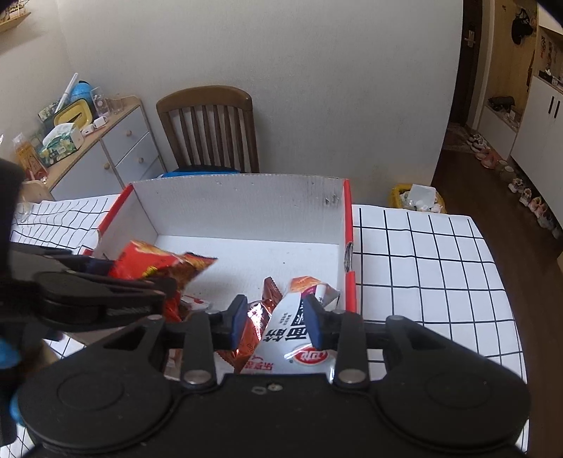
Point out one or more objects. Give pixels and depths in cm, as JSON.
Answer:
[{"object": "brown packet", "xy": [255, 320], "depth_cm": 22.8}, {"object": "checked tablecloth", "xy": [422, 264], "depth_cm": 30.5}, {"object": "yellow bin", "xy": [415, 199], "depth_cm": 99.2}, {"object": "white snack bag", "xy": [292, 334], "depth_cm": 15.6}, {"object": "red bag", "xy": [151, 260], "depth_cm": 21.2}]

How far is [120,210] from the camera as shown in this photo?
285 mm

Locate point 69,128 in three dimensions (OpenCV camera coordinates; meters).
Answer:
(-0.694, -0.374, 0.612)

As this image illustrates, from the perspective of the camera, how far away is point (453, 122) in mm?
2098

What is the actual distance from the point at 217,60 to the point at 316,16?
383 mm

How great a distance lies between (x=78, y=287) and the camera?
111mm

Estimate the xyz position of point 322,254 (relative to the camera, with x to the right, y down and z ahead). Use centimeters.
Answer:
(5.9, 1.7, 33.0)

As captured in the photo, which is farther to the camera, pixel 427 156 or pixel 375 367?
pixel 427 156

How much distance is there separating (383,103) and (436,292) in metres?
0.822

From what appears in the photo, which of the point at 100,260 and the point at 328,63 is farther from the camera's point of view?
the point at 328,63

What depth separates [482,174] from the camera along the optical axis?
1.594m

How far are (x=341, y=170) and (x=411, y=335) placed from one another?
1.096m

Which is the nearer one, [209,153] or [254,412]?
[254,412]

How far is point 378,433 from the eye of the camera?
0.038 meters

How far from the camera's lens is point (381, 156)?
1007 millimetres

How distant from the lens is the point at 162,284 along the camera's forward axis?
0.197 meters

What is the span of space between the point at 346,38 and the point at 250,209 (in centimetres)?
77.4

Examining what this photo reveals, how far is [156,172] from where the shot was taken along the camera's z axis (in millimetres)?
1081
